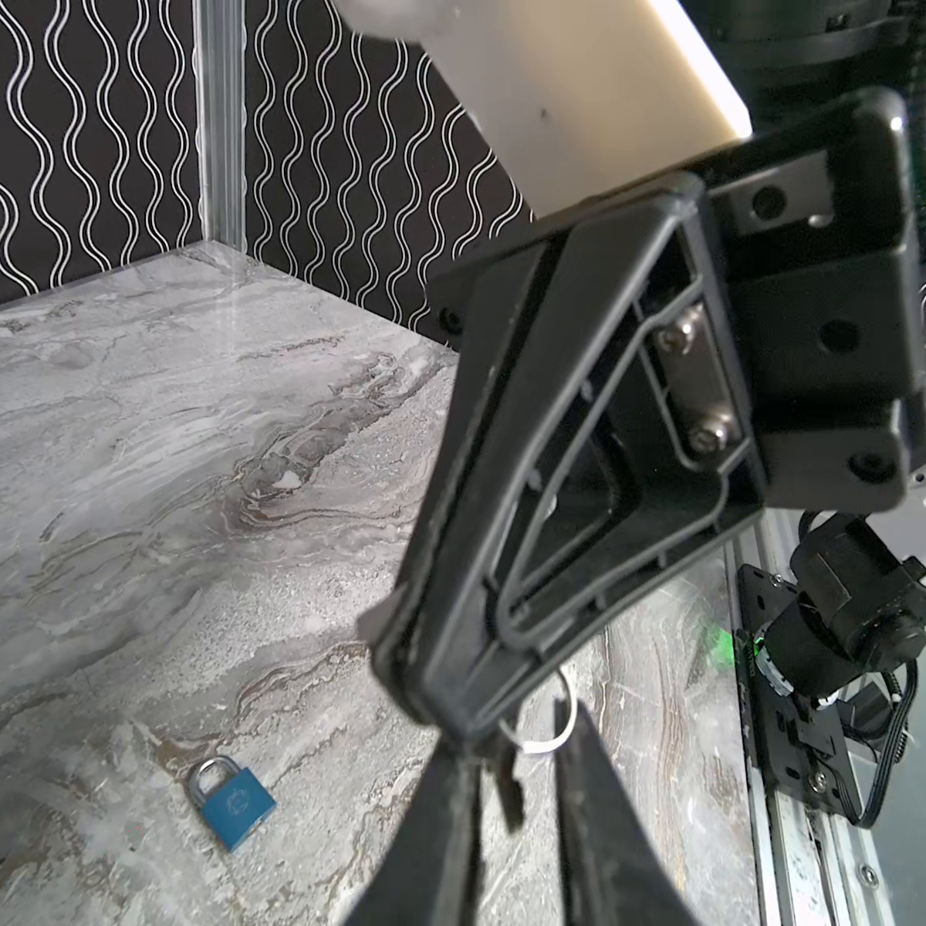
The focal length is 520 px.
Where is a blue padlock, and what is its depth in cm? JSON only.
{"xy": [239, 802], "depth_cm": 25.7}
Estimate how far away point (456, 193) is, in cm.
61.8
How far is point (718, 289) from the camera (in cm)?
9.3
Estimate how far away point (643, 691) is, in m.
0.385
